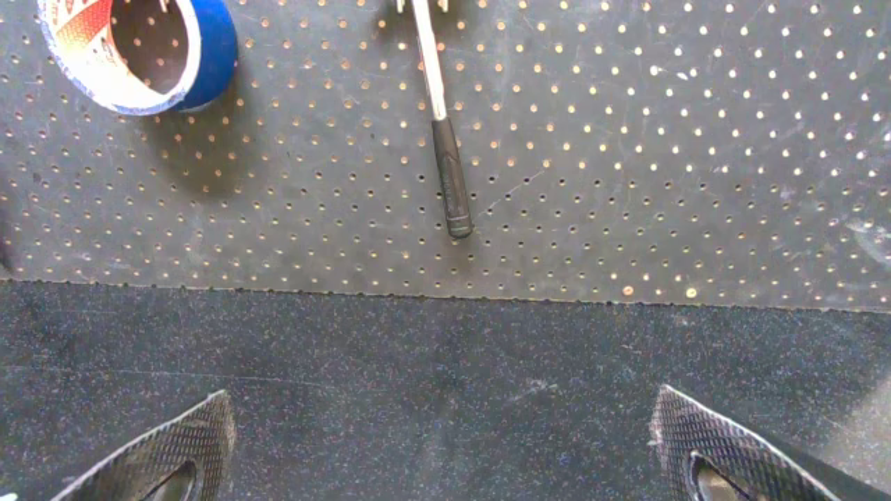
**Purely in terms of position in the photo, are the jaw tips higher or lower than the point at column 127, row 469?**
Higher.

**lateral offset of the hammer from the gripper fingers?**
Right: 0.3 in.

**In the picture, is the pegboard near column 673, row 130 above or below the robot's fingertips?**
Above.

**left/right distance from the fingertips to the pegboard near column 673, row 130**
Right: 6.0 in.

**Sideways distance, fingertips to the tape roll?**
Left: 8.4 in.

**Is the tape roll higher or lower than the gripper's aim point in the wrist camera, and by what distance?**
Up: 1.3 in.

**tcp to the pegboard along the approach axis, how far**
About 9.5 in.

